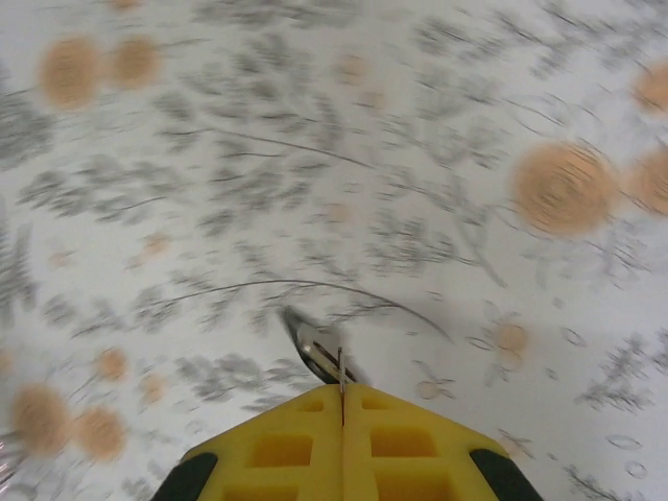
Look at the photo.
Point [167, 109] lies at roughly 21 cm from the camera.
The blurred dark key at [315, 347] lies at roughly 19 cm from the camera.
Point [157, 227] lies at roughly 21 cm from the camera.
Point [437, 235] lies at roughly 18 cm from the camera.
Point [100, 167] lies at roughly 22 cm from the camera.
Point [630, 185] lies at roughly 16 cm from the camera.
